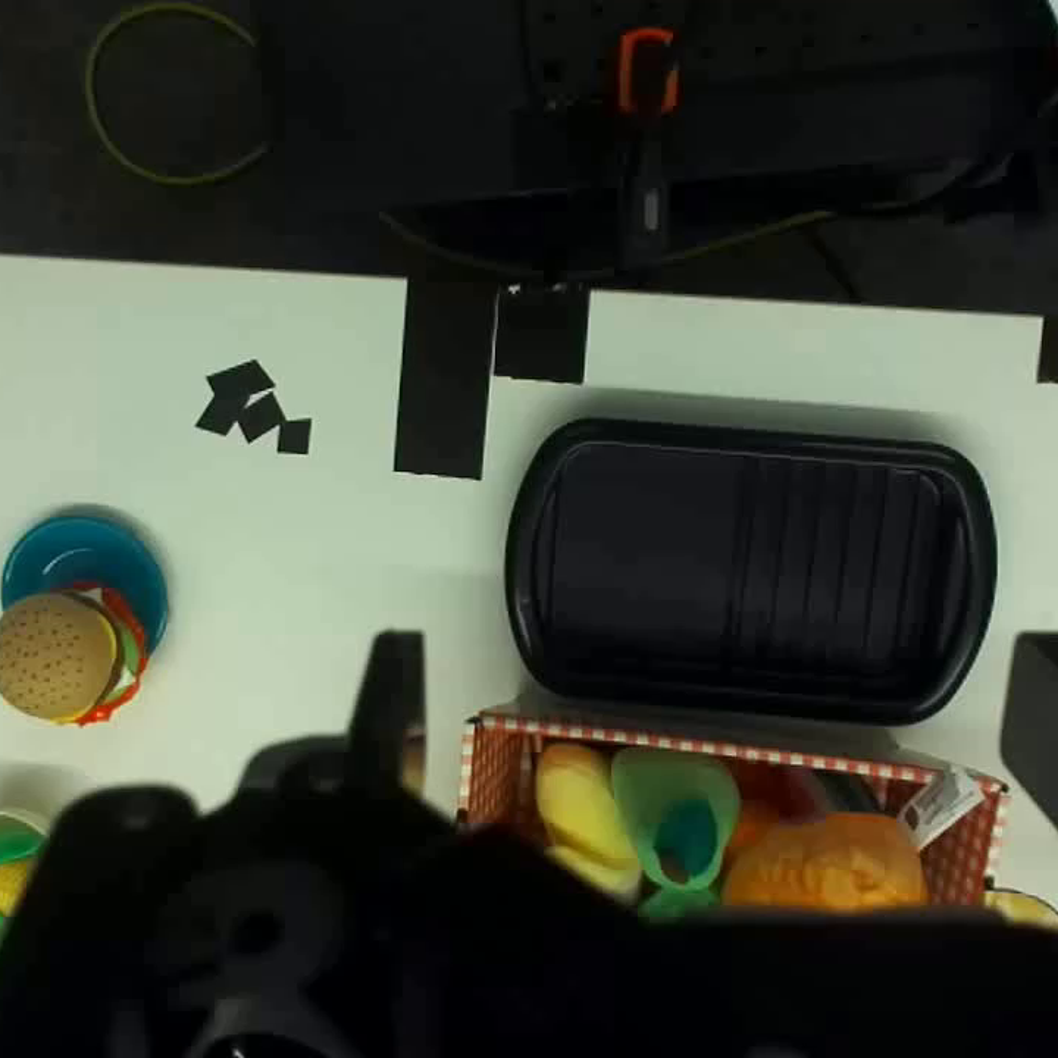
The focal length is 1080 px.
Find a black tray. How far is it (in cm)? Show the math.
Location: (748, 570)
Opposite edges: (507, 555), (992, 590)
Size in the image = √((992 − 507)² + (590 − 555)²) = 486 px
Physical size ≈ 25.9 cm
Depth = focal length × physical size ÷ size in the image = 1080 × 25.9 ÷ 486 = 57.6 cm
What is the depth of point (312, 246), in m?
1.406
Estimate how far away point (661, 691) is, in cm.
60.9
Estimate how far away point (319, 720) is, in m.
0.641
